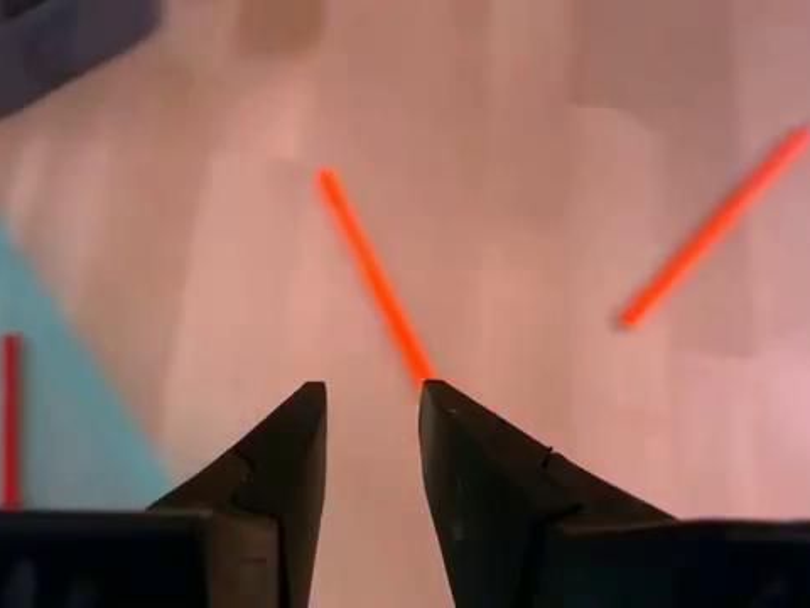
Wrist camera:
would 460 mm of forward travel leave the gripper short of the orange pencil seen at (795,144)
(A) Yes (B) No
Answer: (B)
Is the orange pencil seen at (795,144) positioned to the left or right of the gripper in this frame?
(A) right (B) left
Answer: (A)
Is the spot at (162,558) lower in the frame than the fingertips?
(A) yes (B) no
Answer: (A)
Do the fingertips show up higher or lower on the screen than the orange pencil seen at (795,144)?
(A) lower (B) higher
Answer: (A)
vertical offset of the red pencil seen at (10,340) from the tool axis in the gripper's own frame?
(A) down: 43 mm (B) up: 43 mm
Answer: (A)
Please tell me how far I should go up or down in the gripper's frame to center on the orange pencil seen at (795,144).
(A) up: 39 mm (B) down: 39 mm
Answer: (A)
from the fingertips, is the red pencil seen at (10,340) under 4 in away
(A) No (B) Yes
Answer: (A)
